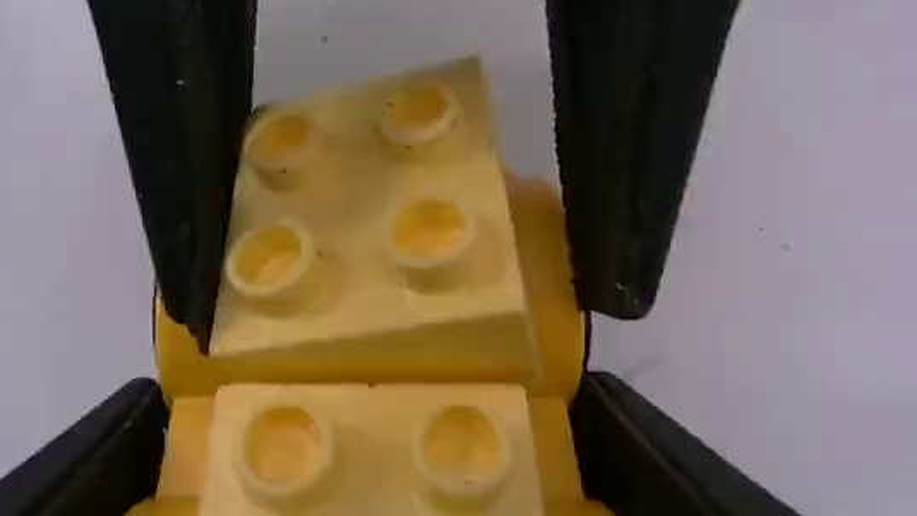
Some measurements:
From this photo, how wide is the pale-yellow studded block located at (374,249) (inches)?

Width-wise, the pale-yellow studded block located at (374,249) comes in at 1.3 inches.

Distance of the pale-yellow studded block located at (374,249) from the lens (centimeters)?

The pale-yellow studded block located at (374,249) is at a depth of 7.4 centimeters.

